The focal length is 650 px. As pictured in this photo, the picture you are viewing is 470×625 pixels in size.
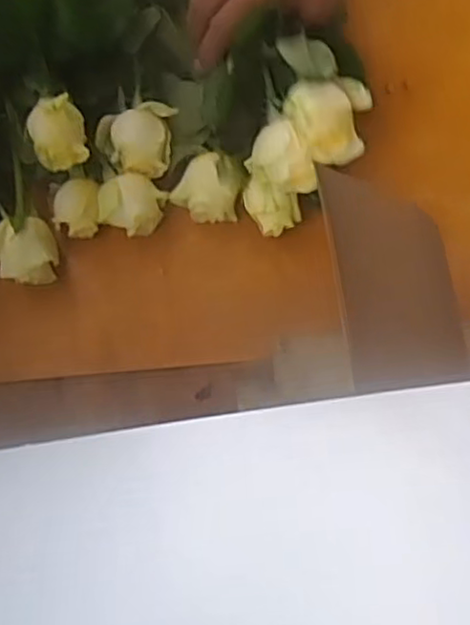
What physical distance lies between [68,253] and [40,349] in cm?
7.6

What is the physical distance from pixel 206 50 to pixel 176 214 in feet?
0.418

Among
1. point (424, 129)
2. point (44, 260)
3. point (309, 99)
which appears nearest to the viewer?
point (309, 99)

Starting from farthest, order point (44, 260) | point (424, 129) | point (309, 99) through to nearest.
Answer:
point (424, 129) → point (44, 260) → point (309, 99)

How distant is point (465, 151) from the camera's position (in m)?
0.526

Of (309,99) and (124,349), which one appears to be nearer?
(309,99)

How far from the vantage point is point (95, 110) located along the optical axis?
0.507m

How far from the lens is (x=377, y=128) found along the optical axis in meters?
0.532

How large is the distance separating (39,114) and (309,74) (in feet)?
0.602

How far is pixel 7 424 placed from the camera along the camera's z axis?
45.7 centimetres

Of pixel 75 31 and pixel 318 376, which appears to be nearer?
pixel 318 376

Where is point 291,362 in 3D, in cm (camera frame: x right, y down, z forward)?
(3.9, 3.4, 44.6)

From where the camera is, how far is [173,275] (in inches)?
19.23

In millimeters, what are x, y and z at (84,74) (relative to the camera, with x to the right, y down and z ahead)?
(-114, -180, 499)

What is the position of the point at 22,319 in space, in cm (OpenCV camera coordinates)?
(-15.5, 0.5, 48.4)

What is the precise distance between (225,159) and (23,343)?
200 mm

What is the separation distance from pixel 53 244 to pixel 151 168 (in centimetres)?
9.3

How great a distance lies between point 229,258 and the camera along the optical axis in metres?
0.492

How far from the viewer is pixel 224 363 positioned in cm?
46.9

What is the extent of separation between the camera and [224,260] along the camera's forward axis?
0.492m

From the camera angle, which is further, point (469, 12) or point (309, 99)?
point (469, 12)

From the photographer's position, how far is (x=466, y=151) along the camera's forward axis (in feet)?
1.726
